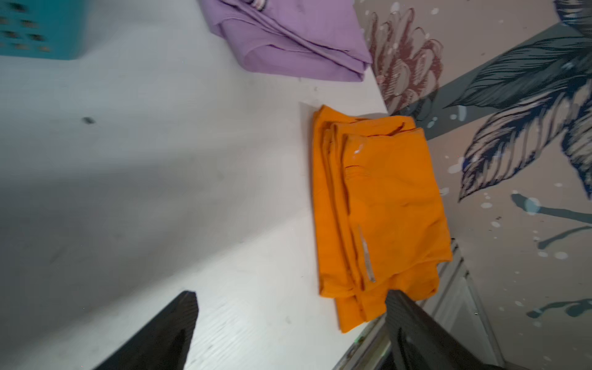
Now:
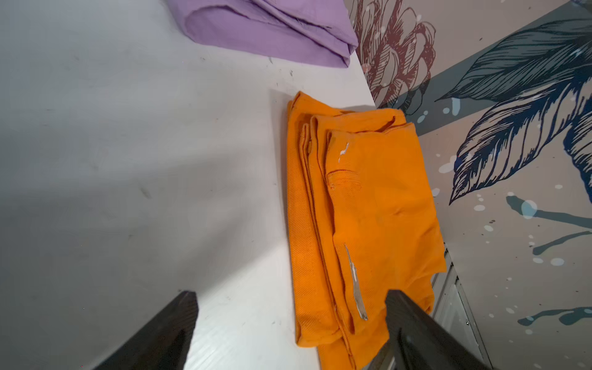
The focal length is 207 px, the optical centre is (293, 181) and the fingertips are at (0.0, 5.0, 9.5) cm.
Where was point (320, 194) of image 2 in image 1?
[338, 184]
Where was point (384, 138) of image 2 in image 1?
[394, 141]
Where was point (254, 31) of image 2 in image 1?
[289, 59]
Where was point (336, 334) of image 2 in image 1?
[350, 291]
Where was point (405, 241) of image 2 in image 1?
[411, 229]
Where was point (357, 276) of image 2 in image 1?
[368, 249]
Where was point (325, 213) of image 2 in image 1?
[342, 199]
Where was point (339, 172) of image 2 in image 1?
[354, 167]
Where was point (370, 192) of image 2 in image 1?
[380, 185]
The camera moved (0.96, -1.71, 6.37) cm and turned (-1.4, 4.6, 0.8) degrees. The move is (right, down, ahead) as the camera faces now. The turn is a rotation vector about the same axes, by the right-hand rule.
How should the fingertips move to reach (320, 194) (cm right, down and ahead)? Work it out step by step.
Match in image 1: (338, 184)
Lens distortion: small, but non-square pixels can throw off triangulation
Estimated depth ~ 21.0 cm
Right of the camera = (x - centre x) * depth / focal length = (320 - 293) * 21.0 / 207 = 2.7 cm
Down from the camera = (y - centre y) * depth / focal length = (194 - 181) * 21.0 / 207 = 1.3 cm
Offset = (right, down, depth) - fingertips = (2.7, 1.3, 21.0) - (0.0, 5.0, 9.5) = (2.7, -3.7, 11.5) cm
Is that point where the fingertips would close? no
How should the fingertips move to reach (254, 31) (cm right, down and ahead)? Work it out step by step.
Match in image 1: (289, 59)
Lens distortion: small
Corrected for the turn = (289, 59) rotated by (1.4, -4.6, -0.8) degrees = (270, 52)
Disparity in y = 52 - 31 = 21 px
Pixels from centre = 52 - 181 = -129 px
Depth = (focal length * move down - pixels from centre * move ahead) / disparity = (207 * (-1.71) - (-129) * 6.37) / 21 = (-353.97 - (-821.73)) / 21 = 467.76 / 21 = 22.3 cm
Right of the camera ~ -4.2 cm
Down from the camera ~ -15.1 cm
Offset = (right, down, depth) - fingertips = (-4.2, -15.1, 22.3) - (0.0, 5.0, 9.5) = (-4.2, -20.1, 12.8) cm
Is that point where the fingertips would close? no
